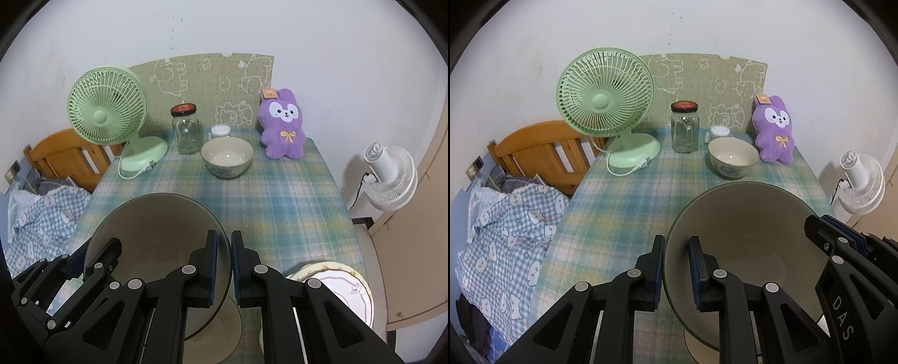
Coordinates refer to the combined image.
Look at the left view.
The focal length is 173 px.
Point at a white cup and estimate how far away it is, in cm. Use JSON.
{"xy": [220, 130], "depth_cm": 45.8}
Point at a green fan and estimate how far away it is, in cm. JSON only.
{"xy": [107, 112], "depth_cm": 28.4}
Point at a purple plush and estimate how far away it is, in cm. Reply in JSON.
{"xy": [283, 126], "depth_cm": 43.3}
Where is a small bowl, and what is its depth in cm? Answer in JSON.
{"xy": [227, 156], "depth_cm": 44.4}
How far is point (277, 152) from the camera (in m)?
0.460
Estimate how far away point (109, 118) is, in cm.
29.8
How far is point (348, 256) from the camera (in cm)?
27.7
